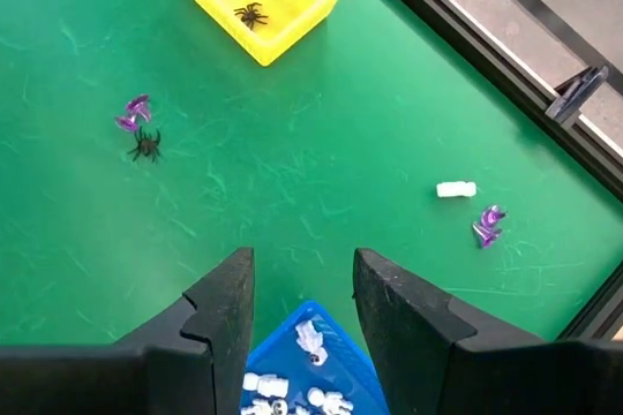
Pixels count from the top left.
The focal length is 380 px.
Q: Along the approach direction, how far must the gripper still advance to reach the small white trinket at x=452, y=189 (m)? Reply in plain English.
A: Depth-wise, along the approach, the small white trinket at x=452, y=189 lies in front of the fingers by 0.213 m.
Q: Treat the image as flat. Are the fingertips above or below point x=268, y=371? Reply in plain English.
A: The fingertips appear above point x=268, y=371 in the image.
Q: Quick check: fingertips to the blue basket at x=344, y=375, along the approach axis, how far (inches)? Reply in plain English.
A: The gripper's remaining advance to be level with the blue basket at x=344, y=375 is 5.3 in.
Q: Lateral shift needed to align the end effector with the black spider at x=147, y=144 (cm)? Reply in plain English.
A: The left-right offset of the black spider at x=147, y=144 with respect to the end effector is 12.7 cm to the left.
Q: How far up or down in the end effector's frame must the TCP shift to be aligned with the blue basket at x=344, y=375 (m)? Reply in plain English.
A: The up/down offset of the blue basket at x=344, y=375 from the tool axis, in the tool frame, is 0.174 m down.
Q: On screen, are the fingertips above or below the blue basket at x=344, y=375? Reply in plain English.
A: In the image, the fingertips are above the blue basket at x=344, y=375.
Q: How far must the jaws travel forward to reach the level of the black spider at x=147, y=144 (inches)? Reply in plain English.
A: The remaining forward travel before the fingers are even with the black spider at x=147, y=144 is 9.2 in.
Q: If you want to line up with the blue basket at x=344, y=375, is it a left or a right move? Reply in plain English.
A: To bring the tool in line with the blue basket at x=344, y=375, nudge it right.
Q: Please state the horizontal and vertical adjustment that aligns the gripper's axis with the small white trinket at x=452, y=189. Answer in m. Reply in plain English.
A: Aligning the claw with the small white trinket at x=452, y=189 in gripper coordinates takes 0.141 m to the right and 0.046 m down.
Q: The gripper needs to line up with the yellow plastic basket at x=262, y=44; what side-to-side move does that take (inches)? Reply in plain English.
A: Centering the tool tip on the yellow plastic basket at x=262, y=44 calls for a sideways translation of 0.9 in to the left.
